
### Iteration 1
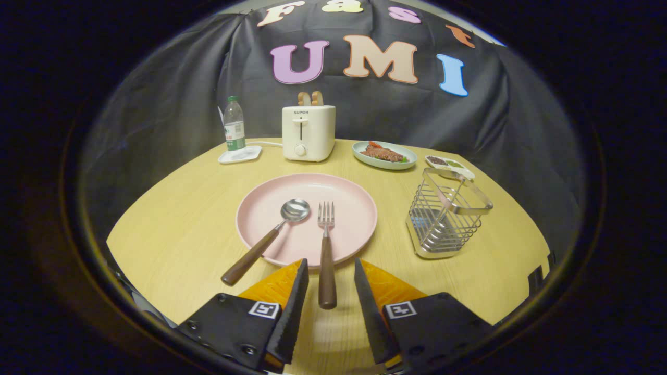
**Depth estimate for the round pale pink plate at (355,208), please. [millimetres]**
Around 271 millimeters

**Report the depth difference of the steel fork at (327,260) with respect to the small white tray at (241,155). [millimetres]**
Around -295 millimeters


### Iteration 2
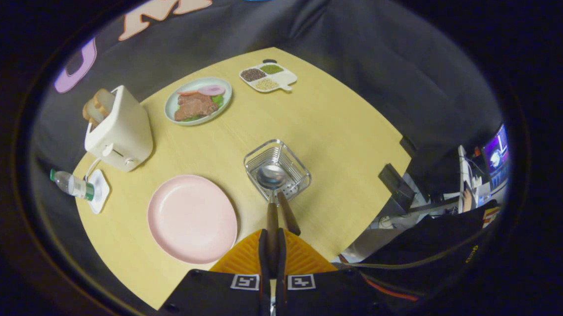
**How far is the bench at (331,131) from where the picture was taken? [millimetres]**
Around 416 millimeters

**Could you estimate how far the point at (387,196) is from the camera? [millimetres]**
Around 349 millimeters

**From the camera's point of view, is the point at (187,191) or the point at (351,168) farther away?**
The point at (351,168)


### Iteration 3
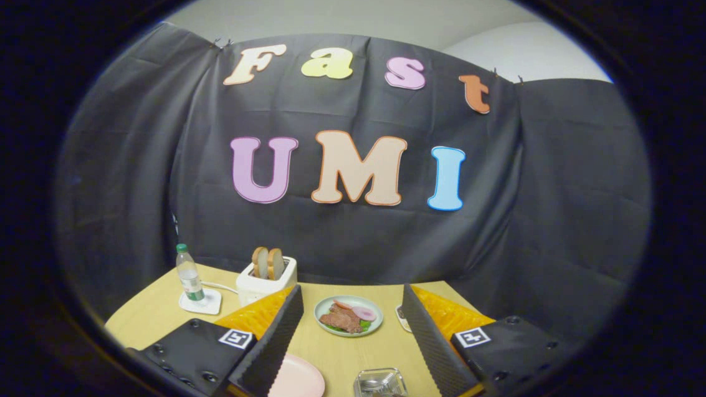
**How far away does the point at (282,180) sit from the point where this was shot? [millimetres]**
Around 745 millimeters

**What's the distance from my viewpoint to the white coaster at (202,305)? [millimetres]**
Around 375 millimeters

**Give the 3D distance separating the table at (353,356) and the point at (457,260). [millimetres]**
Around 675 millimeters

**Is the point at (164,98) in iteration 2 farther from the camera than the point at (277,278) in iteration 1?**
Yes

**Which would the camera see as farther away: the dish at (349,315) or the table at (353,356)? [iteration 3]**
The dish

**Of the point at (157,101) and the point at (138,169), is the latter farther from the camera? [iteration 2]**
No

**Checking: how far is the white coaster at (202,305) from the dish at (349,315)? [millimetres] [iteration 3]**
Around 426 millimeters

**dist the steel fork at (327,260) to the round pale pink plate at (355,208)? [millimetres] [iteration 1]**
Around 135 millimeters

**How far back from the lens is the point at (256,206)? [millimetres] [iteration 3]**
Around 743 millimeters

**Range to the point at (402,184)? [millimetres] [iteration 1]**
Around 376 millimeters

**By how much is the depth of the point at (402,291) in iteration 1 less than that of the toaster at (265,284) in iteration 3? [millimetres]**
296 millimeters

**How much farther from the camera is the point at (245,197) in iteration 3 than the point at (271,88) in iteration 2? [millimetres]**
286 millimeters

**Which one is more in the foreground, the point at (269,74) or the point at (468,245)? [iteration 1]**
The point at (468,245)

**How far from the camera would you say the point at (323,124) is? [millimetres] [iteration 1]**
Around 375 millimeters

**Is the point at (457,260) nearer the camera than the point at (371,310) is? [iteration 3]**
No

